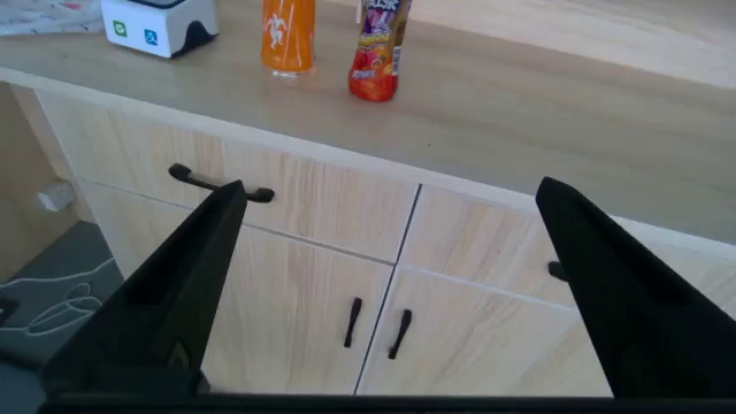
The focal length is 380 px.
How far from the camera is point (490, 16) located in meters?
0.72

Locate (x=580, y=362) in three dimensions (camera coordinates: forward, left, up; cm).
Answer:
(58.0, -33.0, -23.9)

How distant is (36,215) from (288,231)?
4.270 feet

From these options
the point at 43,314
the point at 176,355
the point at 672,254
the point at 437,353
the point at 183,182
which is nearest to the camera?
the point at 176,355

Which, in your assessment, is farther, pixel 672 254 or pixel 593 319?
pixel 672 254

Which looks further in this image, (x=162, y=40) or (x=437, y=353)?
(x=437, y=353)

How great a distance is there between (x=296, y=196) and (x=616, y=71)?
0.65 metres

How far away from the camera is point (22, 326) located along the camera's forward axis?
3.910ft

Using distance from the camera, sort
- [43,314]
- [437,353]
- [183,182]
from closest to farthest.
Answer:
[183,182], [437,353], [43,314]

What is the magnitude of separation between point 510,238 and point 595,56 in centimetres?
52.3

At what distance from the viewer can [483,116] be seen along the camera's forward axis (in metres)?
0.50

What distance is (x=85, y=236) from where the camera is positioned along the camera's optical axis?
1414 mm

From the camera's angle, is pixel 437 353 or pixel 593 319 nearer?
pixel 593 319

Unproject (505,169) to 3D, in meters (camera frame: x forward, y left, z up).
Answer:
(0.412, -0.152, 0.042)

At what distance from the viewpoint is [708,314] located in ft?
0.24

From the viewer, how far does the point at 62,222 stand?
1391 mm

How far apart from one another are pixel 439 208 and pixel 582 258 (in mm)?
311

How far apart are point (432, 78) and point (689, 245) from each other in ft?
1.22

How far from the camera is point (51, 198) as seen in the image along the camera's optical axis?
1307 mm

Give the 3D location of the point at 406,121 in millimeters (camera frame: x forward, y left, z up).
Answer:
(457, -49, 105)

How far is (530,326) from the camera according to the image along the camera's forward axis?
21.15 inches

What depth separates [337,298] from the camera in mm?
579

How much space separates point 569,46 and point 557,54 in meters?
0.03
